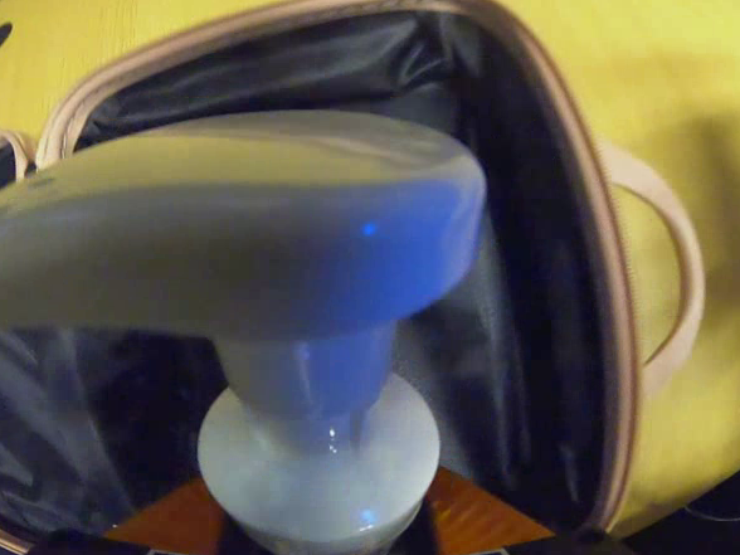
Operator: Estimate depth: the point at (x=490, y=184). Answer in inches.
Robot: 7.8 in
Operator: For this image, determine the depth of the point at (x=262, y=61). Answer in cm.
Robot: 16.3 cm
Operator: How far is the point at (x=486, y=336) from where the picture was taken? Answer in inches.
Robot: 8.1 in
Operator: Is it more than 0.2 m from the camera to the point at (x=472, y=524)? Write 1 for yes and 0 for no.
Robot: 0
